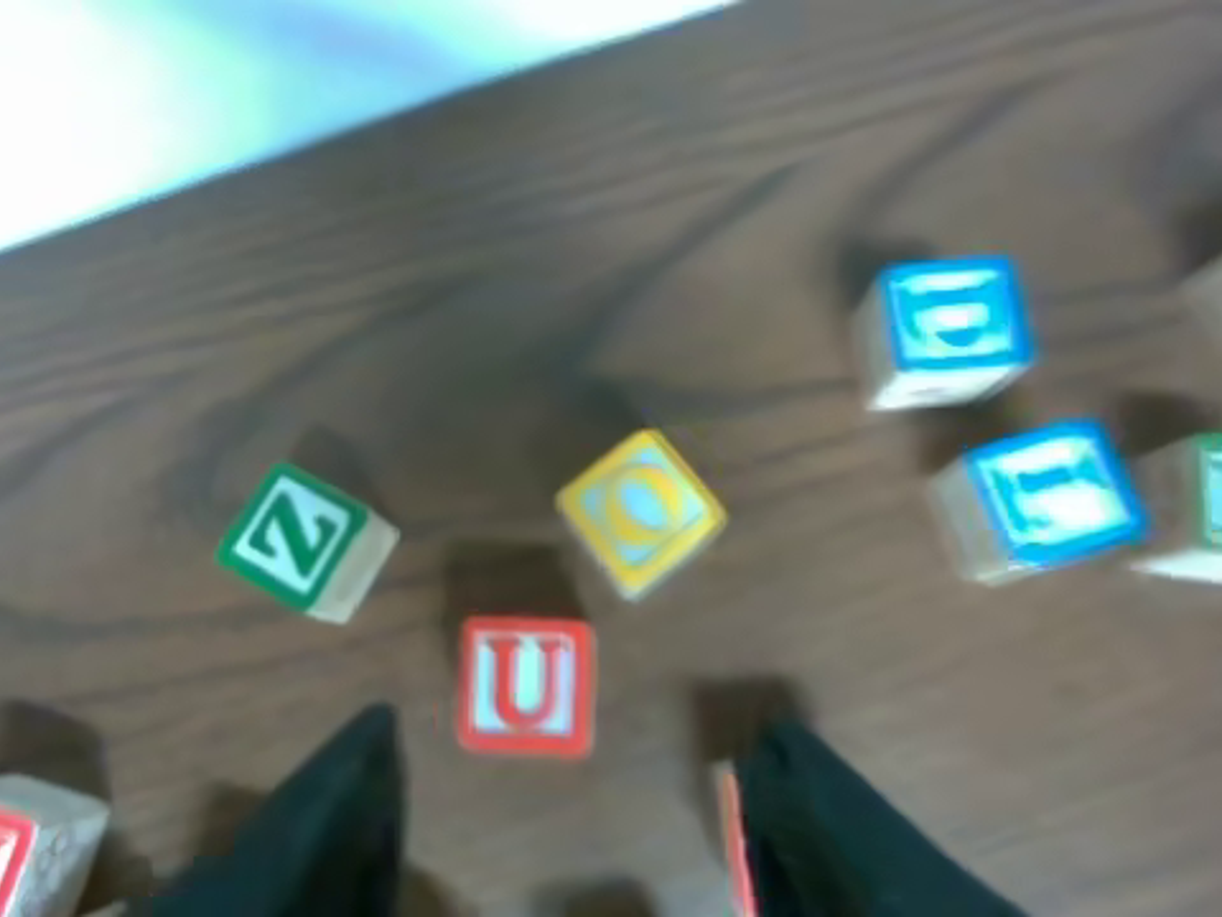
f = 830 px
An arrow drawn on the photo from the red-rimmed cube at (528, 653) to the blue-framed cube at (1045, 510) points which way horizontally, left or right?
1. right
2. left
1

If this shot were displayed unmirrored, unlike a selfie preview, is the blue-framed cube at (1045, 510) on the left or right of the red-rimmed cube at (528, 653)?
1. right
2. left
1

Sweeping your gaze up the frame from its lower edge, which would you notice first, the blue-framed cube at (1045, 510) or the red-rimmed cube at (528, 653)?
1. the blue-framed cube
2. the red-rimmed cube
2

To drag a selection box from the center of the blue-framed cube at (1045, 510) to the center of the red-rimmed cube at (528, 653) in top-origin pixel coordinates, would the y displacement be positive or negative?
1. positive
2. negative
1

